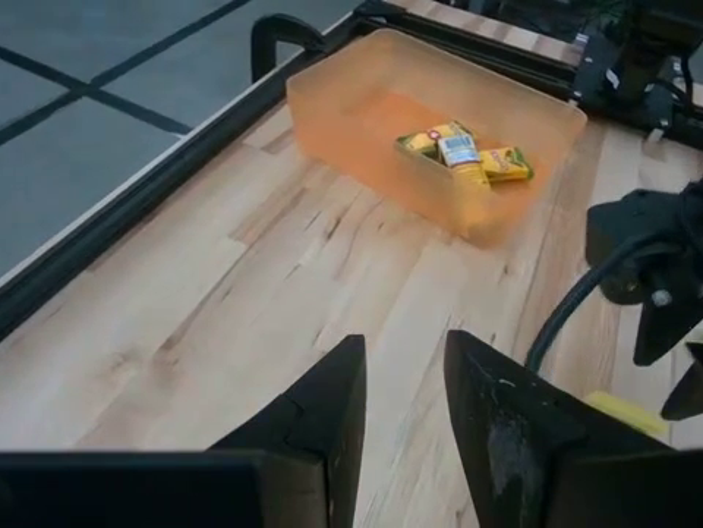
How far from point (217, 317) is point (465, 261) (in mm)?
214

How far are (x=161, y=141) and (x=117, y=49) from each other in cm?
80.2

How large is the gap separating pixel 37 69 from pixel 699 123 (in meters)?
2.536

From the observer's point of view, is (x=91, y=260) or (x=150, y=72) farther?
(x=150, y=72)

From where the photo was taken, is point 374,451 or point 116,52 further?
point 116,52

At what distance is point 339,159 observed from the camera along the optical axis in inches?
18.66

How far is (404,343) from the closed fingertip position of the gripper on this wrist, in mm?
256

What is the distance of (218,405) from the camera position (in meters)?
0.317

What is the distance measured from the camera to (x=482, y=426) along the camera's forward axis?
80 mm

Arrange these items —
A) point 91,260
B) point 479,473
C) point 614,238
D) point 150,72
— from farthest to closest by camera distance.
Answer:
1. point 150,72
2. point 91,260
3. point 614,238
4. point 479,473

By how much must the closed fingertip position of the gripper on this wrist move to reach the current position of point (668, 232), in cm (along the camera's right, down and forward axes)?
(13.4, -3.5, 10.6)

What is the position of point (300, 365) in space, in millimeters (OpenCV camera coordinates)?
(-36, 73, 341)

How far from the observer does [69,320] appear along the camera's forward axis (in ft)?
1.141

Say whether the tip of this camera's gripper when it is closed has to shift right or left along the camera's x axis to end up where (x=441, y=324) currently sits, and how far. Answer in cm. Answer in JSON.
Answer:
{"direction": "right", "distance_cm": 5.8}

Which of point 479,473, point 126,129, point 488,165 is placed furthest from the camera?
point 126,129

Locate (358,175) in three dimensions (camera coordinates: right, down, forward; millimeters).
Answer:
(7, -87, 471)

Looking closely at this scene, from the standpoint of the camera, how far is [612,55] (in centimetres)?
63.4

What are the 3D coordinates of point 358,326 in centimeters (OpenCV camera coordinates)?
(0.5, 4.8, 36.7)

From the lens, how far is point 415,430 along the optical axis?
0.317 meters

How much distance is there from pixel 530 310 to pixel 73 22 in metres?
2.902

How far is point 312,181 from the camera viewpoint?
1.541 feet

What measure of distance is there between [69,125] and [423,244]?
6.539 feet

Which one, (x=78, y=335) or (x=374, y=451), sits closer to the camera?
(x=374, y=451)

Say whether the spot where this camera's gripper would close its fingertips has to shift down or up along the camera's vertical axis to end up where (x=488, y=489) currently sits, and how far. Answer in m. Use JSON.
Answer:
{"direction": "down", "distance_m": 0.017}

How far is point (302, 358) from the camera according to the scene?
0.345m

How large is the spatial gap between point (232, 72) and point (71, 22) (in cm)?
94.5

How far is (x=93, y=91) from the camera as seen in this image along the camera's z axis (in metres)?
2.088
